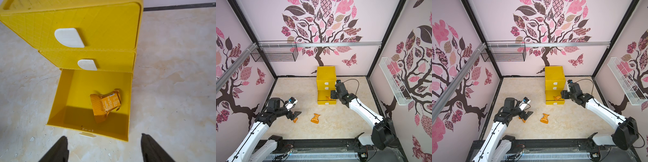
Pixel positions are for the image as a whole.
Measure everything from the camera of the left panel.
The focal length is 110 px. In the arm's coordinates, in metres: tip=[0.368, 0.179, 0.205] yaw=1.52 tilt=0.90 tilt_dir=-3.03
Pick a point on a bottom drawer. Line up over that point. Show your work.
Bottom drawer: pixel (58, 94)
Going straight down, the gripper lands at: (118, 136)
Offset right in the image ~ -0.154 m
Offset up in the image ~ 0.090 m
Image right, in the arm's axes = (cos(yaw), sin(yaw)) = (cos(1.52), sin(1.52)) = (0.051, 0.999)
Image up, in the arm's axes = (-sin(yaw), cos(yaw)) = (-0.999, 0.051)
Move = offset right * image right + offset up * image up = -0.154 * (0.051, 0.999) + 0.090 * (-0.999, 0.051) = (-0.098, -0.149) m
Goal = tip + move = (0.368, 0.179) + (-0.098, -0.149) = (0.270, 0.030) m
Distance to move = sqrt((-0.098)**2 + (-0.149)**2) = 0.178 m
Lined up before the move (within 0.02 m)? 0.178 >= 0.02, so no
